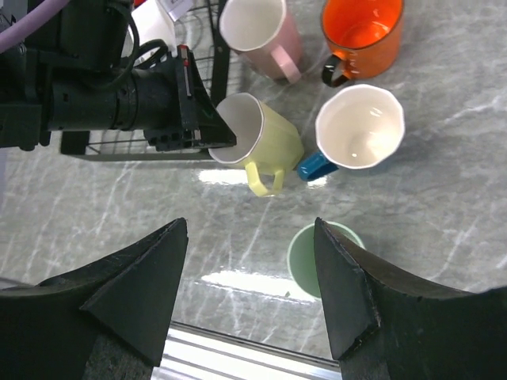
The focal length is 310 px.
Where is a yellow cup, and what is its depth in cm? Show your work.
Location: (268, 148)
Edges: (235, 167), (275, 112)
Size in pixels = √((275 − 235)² + (167 − 112)²) = 68 px
Actual size ≈ 7.7 cm
Depth = focal length × actual size / size in pixels = 310 × 7.7 / 68 = 35.1 cm
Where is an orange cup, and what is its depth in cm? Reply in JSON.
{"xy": [361, 29], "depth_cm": 40.4}
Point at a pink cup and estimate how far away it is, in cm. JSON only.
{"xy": [257, 28], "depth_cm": 37.6}
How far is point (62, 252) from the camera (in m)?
0.597
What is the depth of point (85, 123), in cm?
25.0
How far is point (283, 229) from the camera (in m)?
0.434
